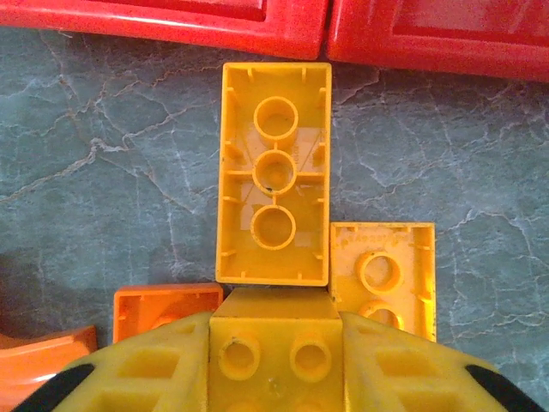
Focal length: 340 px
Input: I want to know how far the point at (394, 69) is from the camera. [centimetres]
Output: 11.8 cm
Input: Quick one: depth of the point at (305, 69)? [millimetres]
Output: 97 mm
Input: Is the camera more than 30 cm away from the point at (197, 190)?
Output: No
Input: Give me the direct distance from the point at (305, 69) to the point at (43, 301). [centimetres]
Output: 12.2 cm
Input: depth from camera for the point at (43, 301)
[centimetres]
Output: 12.1 cm
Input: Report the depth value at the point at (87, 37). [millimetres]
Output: 125 mm
